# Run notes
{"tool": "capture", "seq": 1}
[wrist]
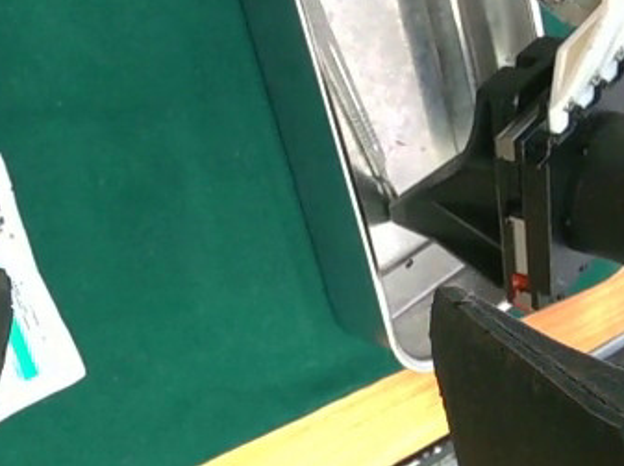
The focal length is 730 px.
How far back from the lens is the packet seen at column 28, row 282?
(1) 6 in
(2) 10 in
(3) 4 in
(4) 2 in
2
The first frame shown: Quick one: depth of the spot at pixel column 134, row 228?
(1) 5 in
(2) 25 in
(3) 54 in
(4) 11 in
4
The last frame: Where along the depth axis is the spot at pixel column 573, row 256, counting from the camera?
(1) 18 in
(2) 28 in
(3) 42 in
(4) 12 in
4
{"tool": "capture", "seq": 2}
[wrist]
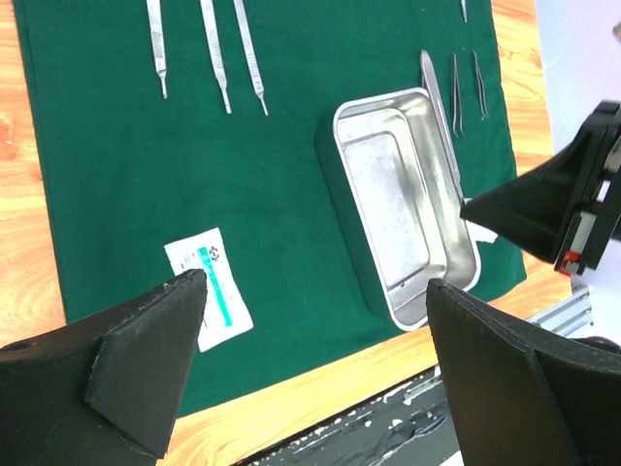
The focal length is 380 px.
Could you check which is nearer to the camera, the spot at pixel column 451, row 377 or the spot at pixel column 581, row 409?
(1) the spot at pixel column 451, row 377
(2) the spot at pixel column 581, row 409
2
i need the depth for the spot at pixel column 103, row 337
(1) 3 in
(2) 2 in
1
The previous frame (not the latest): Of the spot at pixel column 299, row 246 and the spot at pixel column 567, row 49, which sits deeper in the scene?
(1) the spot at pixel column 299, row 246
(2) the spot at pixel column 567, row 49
1
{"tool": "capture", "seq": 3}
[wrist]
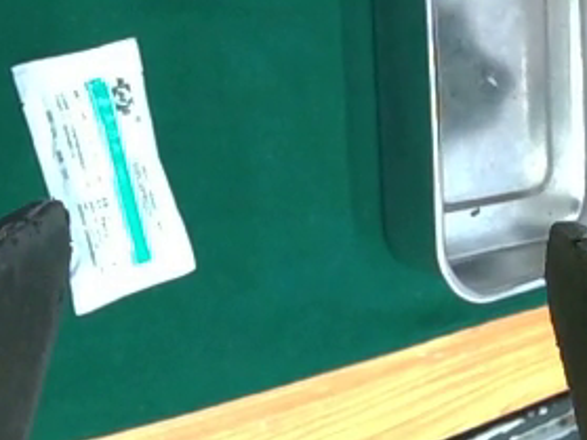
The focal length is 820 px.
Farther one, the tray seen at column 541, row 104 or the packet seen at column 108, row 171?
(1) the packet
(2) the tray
2
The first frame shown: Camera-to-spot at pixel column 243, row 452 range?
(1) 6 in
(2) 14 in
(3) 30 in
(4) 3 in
2
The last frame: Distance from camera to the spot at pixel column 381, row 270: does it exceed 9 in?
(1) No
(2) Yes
2
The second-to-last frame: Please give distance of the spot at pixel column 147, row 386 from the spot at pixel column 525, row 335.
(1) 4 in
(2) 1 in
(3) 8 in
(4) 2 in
1
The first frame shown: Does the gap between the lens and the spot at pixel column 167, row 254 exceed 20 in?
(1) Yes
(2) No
2
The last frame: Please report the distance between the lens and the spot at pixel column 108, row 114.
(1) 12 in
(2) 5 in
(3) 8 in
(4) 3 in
1
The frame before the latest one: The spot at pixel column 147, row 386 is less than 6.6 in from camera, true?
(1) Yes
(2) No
1
